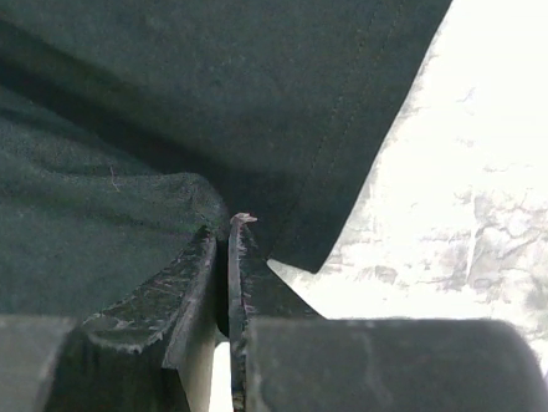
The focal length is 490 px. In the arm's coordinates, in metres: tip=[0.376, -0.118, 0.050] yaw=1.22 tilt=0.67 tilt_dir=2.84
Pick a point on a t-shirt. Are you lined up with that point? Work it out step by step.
T-shirt: pixel (90, 69)
Spot straight below the gripper: (229, 214)
Error right in the image ≈ -0.050 m
Error up in the image ≈ 0.049 m
Image right, in the arm's axes = (cos(yaw), sin(yaw)) = (cos(1.22), sin(1.22)) = (0.344, 0.939)
Image up, in the arm's axes = (-sin(yaw), cos(yaw)) = (-0.939, 0.344)
Move = error right · image right + error up · image up = -0.050 · (0.344, 0.939) + 0.049 · (-0.939, 0.344) = (-0.063, -0.030) m
New position = tip + move = (0.376, -0.118) + (-0.063, -0.030) = (0.313, -0.148) m
Distance to move = √((-0.063)² + (-0.030)²) = 0.070 m
Lined up (within 0.02 m)? 0.070 ≥ 0.02, so no
